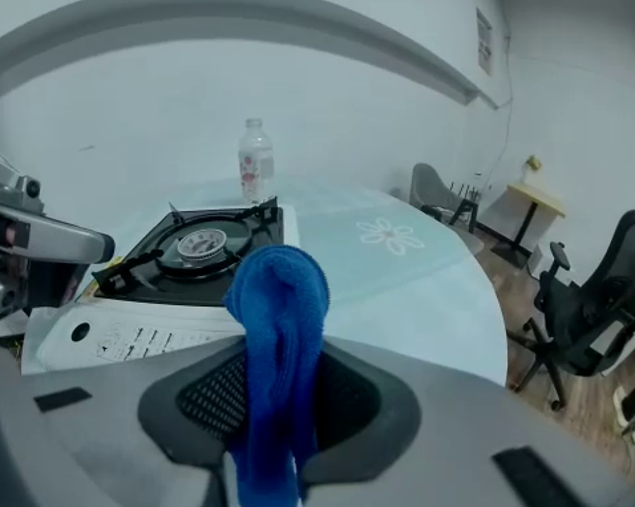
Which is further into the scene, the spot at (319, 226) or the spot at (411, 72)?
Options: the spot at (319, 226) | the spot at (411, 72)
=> the spot at (411, 72)
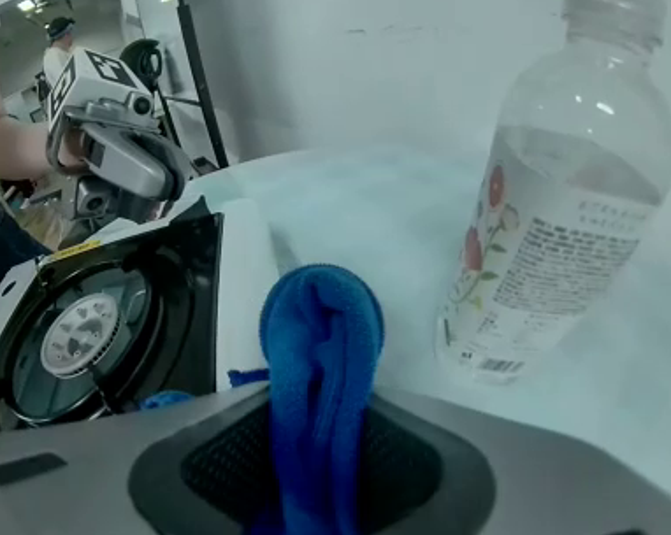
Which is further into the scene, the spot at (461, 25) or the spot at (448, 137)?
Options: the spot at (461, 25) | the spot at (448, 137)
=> the spot at (448, 137)
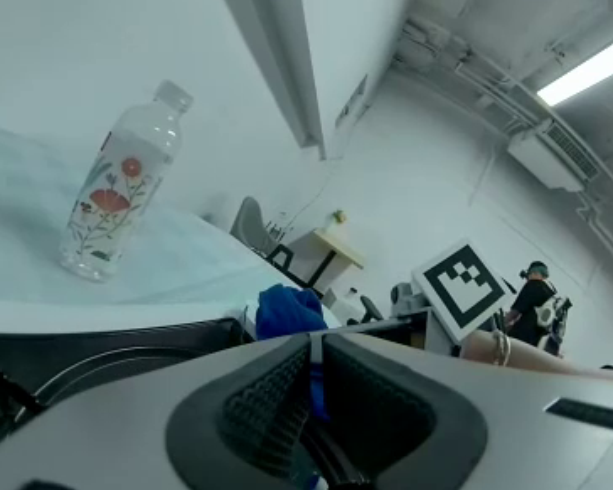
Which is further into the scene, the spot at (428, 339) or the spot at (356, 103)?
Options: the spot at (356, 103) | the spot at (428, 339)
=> the spot at (356, 103)
